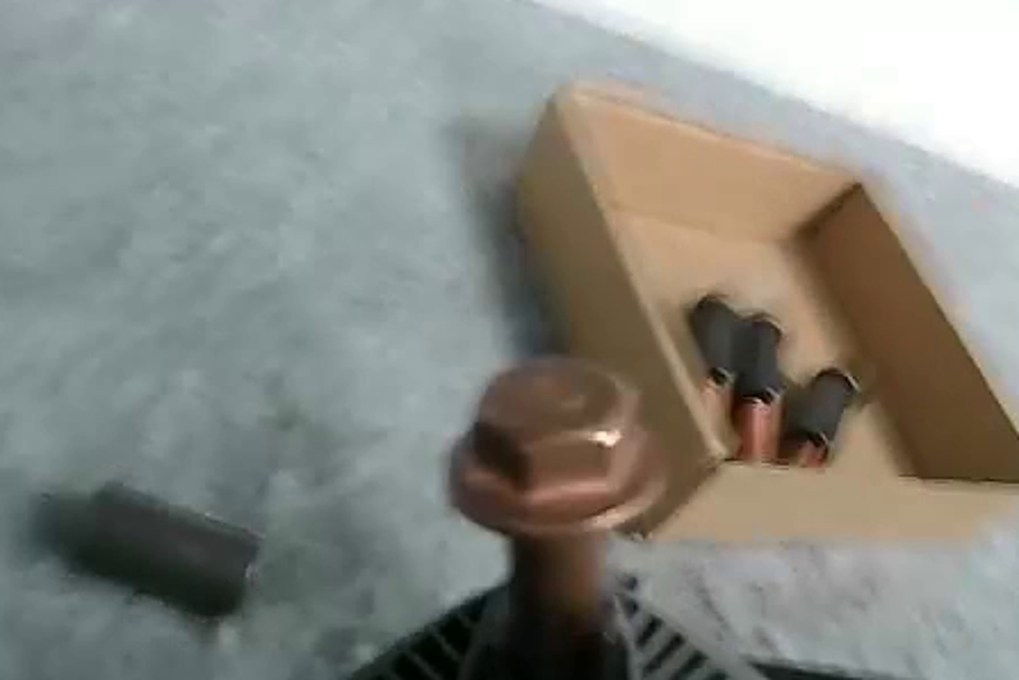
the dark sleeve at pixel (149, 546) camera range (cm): 20
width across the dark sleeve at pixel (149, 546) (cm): 2
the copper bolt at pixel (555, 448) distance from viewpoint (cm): 10
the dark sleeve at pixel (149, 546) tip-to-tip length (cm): 5
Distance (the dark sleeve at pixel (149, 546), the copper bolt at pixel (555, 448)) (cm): 13
